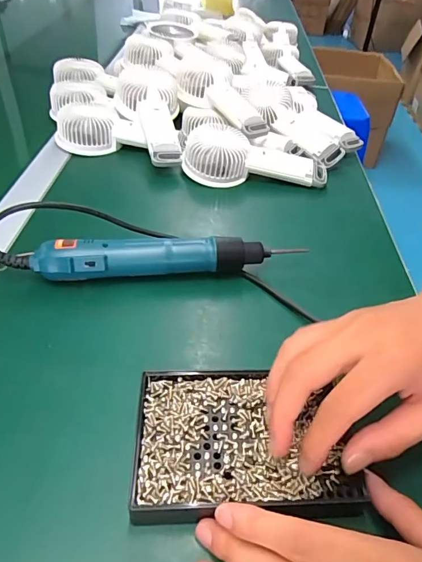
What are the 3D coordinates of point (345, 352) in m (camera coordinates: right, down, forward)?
(0.078, 0.041, 0.235)

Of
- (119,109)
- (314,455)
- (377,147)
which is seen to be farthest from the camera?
(377,147)

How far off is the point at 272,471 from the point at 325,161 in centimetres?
42.5

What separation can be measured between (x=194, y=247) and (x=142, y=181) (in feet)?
0.618

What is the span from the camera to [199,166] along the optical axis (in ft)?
1.642

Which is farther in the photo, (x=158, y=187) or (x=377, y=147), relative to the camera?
(x=377, y=147)

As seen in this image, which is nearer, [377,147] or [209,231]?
[209,231]

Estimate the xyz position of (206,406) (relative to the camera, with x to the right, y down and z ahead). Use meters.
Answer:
(-0.003, 0.085, 0.281)

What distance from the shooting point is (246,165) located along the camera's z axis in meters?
0.507

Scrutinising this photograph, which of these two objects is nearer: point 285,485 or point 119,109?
point 285,485

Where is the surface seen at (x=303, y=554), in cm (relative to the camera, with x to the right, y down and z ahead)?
(4.4, 13.1, 19.7)

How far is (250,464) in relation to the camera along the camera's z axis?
25.3cm

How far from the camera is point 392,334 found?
0.228 meters

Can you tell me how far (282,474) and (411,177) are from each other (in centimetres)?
211.1

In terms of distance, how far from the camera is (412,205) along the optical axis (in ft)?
6.230

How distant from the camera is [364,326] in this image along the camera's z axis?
0.793 feet

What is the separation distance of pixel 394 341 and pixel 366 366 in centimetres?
2.1

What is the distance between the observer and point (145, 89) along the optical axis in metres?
0.533

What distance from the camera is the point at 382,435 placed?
229 millimetres

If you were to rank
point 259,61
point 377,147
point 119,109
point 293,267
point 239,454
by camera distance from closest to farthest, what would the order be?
point 239,454 < point 293,267 < point 119,109 < point 259,61 < point 377,147

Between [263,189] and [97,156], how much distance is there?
22.3 centimetres

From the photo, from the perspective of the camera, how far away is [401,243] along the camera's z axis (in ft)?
5.885

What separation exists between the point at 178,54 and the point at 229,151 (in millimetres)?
292
